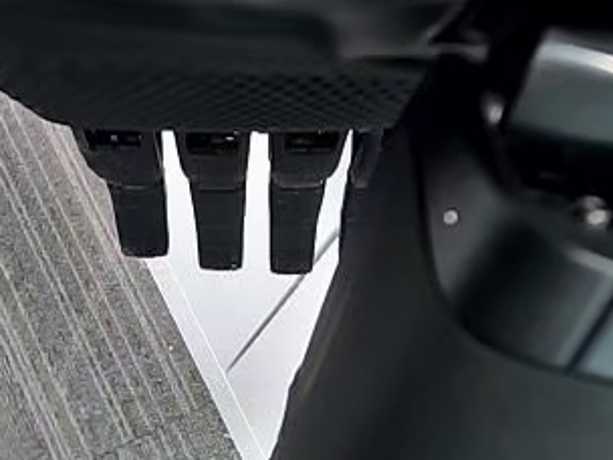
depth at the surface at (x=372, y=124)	3.3 inches
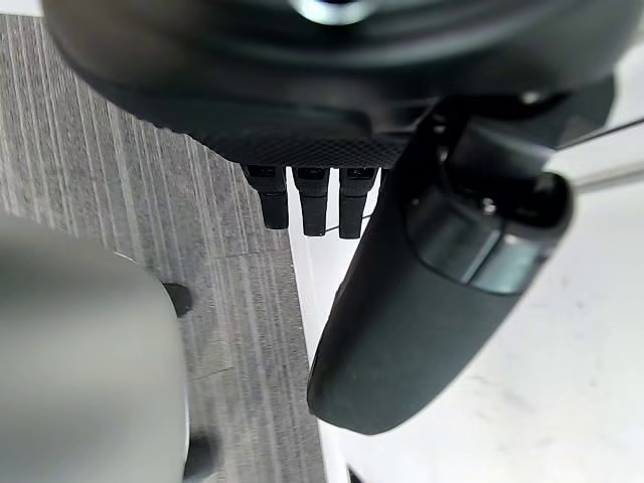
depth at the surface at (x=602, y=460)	7.4 inches
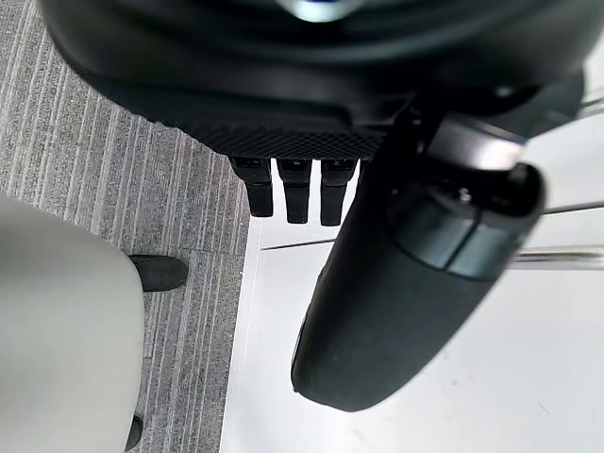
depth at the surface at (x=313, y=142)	3.0 inches
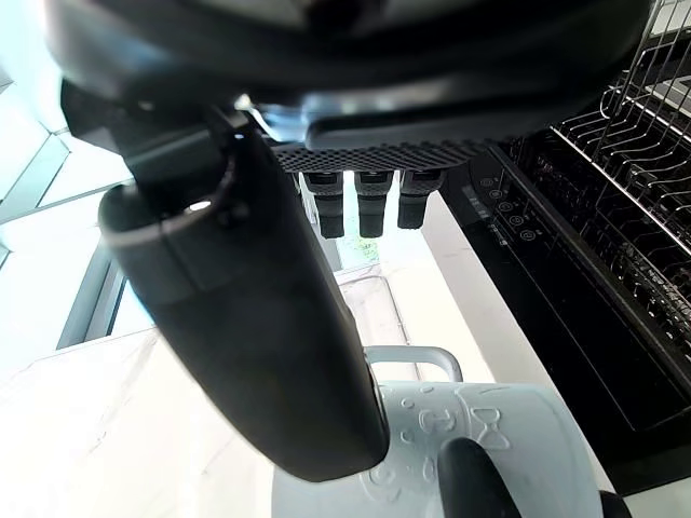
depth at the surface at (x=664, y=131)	16.1 inches
